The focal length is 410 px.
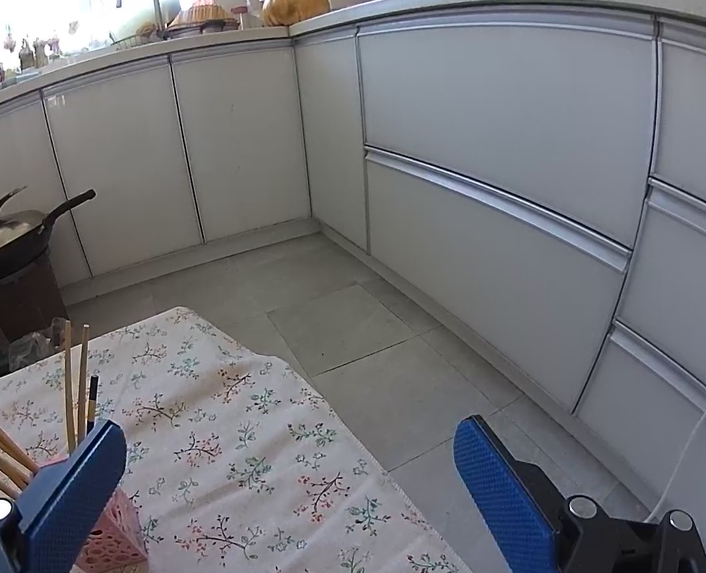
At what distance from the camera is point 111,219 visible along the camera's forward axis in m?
1.115

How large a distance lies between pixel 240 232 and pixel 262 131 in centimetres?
36.5

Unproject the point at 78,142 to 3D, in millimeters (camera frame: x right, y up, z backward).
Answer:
(-792, 449, -954)

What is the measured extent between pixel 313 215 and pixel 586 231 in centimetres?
108.8

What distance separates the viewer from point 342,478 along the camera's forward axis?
378mm

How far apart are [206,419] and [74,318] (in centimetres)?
97.8

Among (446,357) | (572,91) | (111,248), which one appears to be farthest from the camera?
(111,248)

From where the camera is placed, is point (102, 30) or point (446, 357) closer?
point (446, 357)

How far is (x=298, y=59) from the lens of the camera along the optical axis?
1.178 m

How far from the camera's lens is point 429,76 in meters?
0.734

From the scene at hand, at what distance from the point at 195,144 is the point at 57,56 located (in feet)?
2.976

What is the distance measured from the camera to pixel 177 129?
1106 millimetres

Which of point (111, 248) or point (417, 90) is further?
point (111, 248)

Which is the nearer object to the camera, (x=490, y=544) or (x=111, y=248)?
(x=490, y=544)

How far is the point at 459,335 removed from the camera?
98.8cm

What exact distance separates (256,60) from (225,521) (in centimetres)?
126.0

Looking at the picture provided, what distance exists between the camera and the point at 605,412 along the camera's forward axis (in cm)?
57.7

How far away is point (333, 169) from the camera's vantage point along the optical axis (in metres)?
1.231

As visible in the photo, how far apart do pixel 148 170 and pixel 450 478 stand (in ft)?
3.828

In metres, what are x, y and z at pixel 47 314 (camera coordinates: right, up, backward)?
(-0.835, -0.066, -0.892)

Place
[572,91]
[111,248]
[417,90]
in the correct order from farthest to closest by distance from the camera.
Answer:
[111,248] → [417,90] → [572,91]

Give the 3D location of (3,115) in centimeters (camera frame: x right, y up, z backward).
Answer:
(-98.4, 53.5, -77.7)

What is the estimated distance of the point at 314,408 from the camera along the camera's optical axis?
0.464 m
